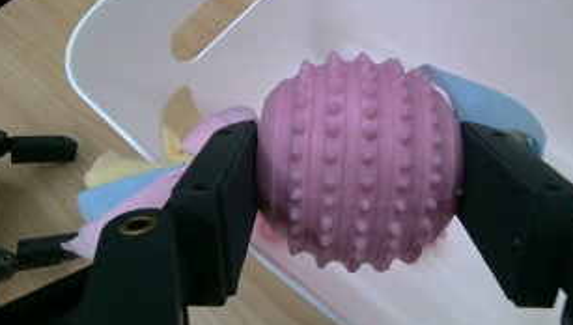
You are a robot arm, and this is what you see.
> What depth would a depth sensor at the camera report for the ball at (359, 167) (cm)?
8.8 cm
> If you stretched a string from the ball at (359, 167) straight to the spot at pixel (452, 310), how long would it be (cm)?
17.9 cm
> Looking at this photo, what's the depth of the spot at pixel (124, 4) (cm)?
17.8 cm
> Work out whether the spot at pixel (297, 101) or the spot at pixel (0, 40) is the more distant one.
The spot at pixel (0, 40)
> The spot at pixel (452, 310) and the spot at pixel (47, 262): how much farther off is the second one (cm)?
4.2 cm
> Which one is farther, camera-wise: the spot at pixel (353, 155) or the spot at pixel (223, 312)?
The spot at pixel (223, 312)
